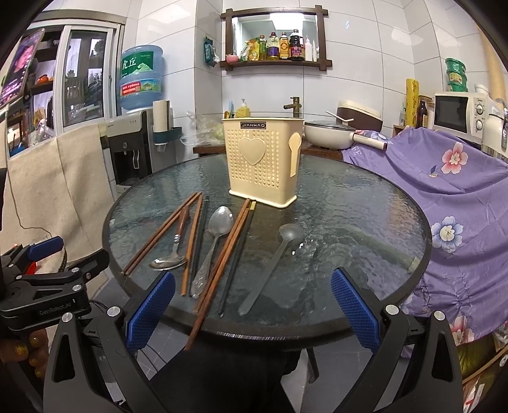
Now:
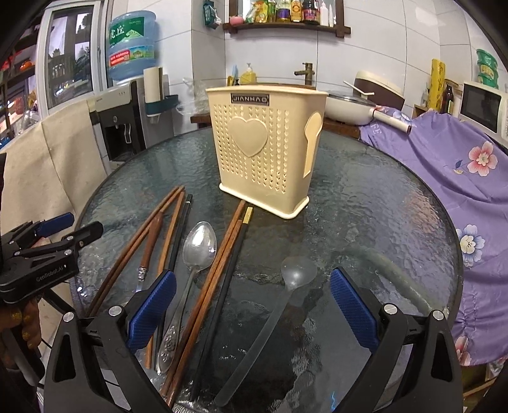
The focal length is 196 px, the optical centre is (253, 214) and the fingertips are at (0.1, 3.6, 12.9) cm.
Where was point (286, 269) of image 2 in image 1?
[283, 231]
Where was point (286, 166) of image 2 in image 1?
[278, 168]
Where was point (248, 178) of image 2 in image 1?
[252, 181]
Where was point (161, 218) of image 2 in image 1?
[188, 209]
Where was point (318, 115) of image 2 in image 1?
[298, 134]
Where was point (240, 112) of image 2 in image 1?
[247, 134]
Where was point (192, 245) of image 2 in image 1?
[217, 218]
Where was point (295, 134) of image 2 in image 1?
[283, 147]
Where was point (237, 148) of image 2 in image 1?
[244, 160]
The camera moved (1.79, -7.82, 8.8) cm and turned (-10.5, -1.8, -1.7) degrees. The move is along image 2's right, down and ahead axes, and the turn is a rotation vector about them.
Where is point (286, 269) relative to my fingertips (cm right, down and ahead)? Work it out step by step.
In image 1: (283, 231)
Lens distortion: small
Corrected for the turn = (283, 231) rotated by (10.5, 1.8, 1.7) degrees = (289, 196)
Disparity in y = 196 - 269 = -73 px
Pixels from centre = 196 - 214 = -18 px
Depth = (focal length * move down - pixels from centre * move ahead) / disparity = (196 * (-7.82) - (-18) * 8.8) / (-73) = (-1532.72 - (-158.4)) / (-73) = -1374.32 / (-73) = 18.8 cm
Right of the camera ~ 3.3 cm
Down from the camera ~ 5.6 cm
From the fingertips = (right, down, depth) - fingertips = (3.3, 5.6, 18.8) - (0.1, 3.6, 12.9) = (3.2, 2.0, 5.9) cm
If I closed now, would that point be between the fingertips? no
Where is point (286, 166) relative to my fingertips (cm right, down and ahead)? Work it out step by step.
In image 1: (278, 168)
Lens distortion: small
Corrected for the turn = (278, 168) rotated by (10.5, 1.8, 1.7) degrees = (288, 129)
Disparity in y = 129 - 166 = -37 px
Pixels from centre = 129 - 214 = -85 px
Depth = (focal length * move down - pixels from centre * move ahead) / disparity = (196 * (-7.82) - (-85) * 8.8) / (-37) = (-1532.72 - (-748)) / (-37) = -784.72 / (-37) = 21.2 cm
Right of the camera = (x - centre x) * depth / focal length = (286 - 253) * 21.2 / 196 = 3.6 cm
Down from the camera = (y - centre y) * depth / focal length = (166 - 214) * 21.2 / 196 = -5.2 cm
From the fingertips = (right, down, depth) - fingertips = (3.6, -5.2, 21.2) - (0.1, 3.6, 12.9) = (3.5, -8.8, 8.3) cm
If I closed now, would that point be between the fingertips? no
